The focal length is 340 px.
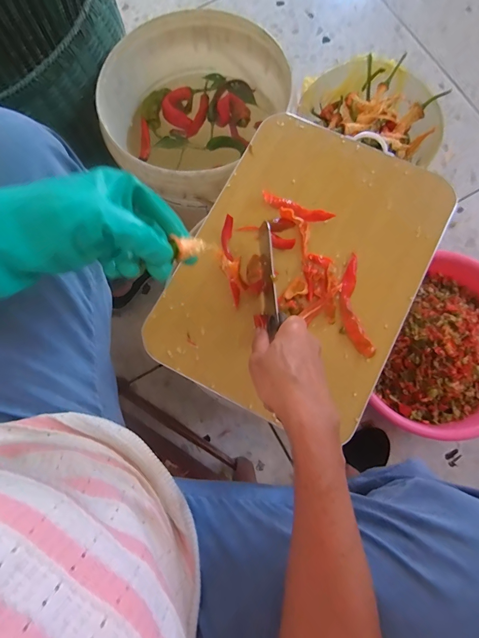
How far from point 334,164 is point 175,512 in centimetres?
47.4

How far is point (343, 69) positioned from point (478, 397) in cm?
67.6

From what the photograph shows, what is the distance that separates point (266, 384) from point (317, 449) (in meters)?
0.066

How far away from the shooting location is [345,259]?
44.9 cm

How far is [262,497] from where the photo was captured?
15.90 inches

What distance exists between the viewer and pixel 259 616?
294mm

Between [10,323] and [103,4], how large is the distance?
54.5 centimetres

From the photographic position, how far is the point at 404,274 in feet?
1.454

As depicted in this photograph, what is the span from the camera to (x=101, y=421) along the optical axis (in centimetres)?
36.3

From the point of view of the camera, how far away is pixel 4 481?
0.713 ft

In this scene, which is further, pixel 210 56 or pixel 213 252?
pixel 210 56

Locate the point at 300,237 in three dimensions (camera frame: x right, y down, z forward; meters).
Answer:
(0.081, -0.109, 0.452)

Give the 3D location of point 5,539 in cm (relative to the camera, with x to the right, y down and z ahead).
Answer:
(-13.0, 12.3, 18.9)

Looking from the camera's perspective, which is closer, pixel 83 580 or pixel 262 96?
pixel 83 580

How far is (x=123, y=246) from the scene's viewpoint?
0.256 m

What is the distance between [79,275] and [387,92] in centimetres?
59.4

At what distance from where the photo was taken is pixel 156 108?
2.125 feet

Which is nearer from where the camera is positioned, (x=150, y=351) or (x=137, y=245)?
(x=137, y=245)

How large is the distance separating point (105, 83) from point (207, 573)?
70.4 centimetres

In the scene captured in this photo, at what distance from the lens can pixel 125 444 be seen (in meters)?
0.360

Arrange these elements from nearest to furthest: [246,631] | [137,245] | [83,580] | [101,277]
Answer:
[83,580] → [137,245] → [246,631] → [101,277]

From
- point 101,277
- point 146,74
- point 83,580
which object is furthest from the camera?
point 146,74

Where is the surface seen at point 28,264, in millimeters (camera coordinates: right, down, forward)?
(-159, -41, 256)
